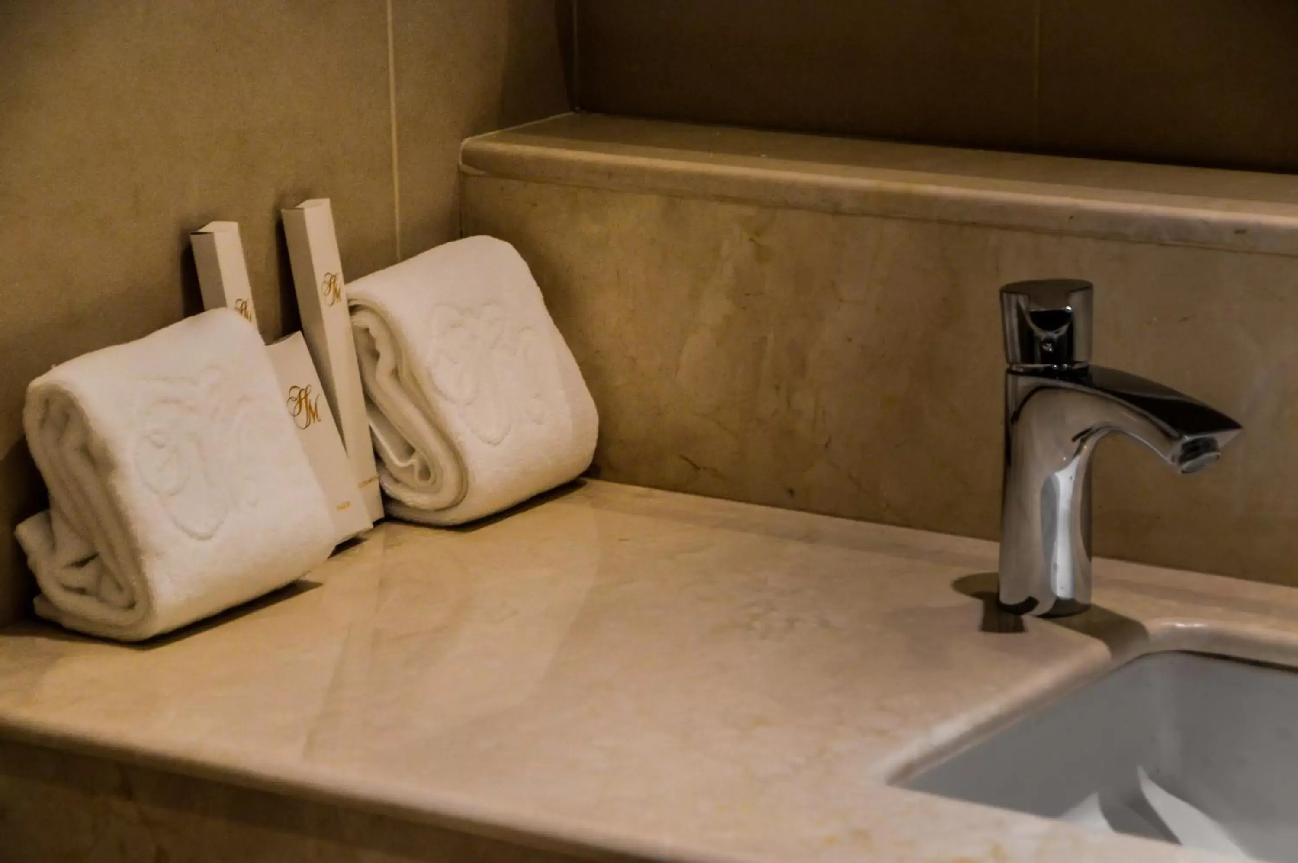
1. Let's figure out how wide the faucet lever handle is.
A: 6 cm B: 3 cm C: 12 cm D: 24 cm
A: 6 cm
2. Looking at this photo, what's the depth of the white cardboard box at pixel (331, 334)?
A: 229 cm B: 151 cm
B: 151 cm
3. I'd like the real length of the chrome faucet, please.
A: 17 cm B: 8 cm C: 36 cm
A: 17 cm
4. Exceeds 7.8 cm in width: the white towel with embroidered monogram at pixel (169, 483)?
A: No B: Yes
B: Yes
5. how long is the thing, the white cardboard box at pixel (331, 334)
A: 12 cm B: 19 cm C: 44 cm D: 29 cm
B: 19 cm
